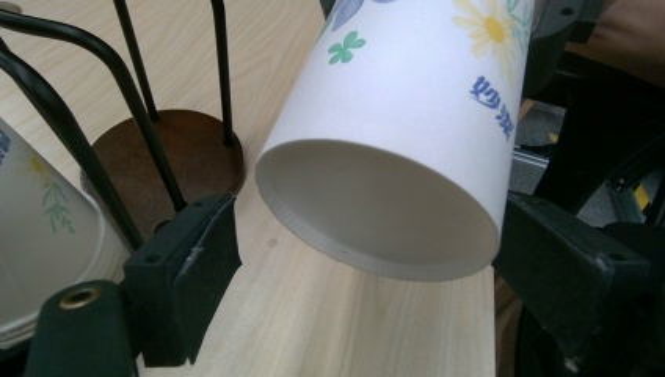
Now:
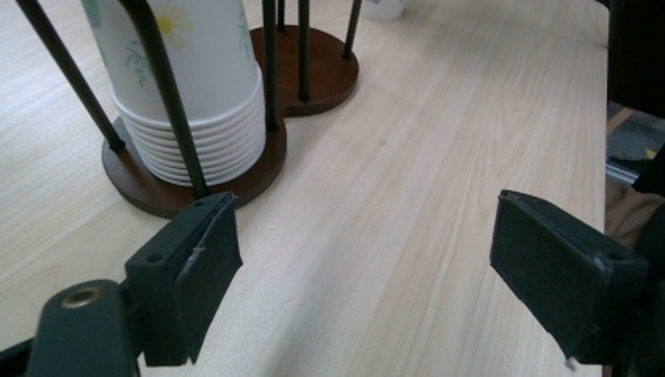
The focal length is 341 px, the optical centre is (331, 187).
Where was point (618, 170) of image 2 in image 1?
[529, 156]
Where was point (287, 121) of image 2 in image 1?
hidden
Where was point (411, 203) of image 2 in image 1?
[305, 315]
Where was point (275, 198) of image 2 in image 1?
hidden
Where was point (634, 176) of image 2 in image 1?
[544, 161]
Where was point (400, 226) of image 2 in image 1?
[294, 349]
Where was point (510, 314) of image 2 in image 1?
out of view
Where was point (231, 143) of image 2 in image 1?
hidden
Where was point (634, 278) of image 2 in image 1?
on the gripper
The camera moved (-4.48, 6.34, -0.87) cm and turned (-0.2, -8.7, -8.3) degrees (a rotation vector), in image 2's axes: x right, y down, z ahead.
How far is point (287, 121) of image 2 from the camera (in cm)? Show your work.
Same point in image 1: hidden, so can't triangulate
Estimated depth ≈ 23.9 cm
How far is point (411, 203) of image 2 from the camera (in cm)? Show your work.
Same point in image 1: (305, 315)
Lens distortion: small
With the camera's turn undone = (305, 315) rotated by (0.2, 8.7, 8.3) degrees = (339, 312)
Disparity in y = 312 - 203 = 109 px
Pixels from centre = 312 - 187 = 125 px
Depth = (focal length · move down - pixels from centre · move ahead) / disparity = (341 · 6.34 - 125 · (-0.87)) / 109 = (2161.94 - (-108.75)) / 109 = 2270.69 / 109 = 20.8 cm
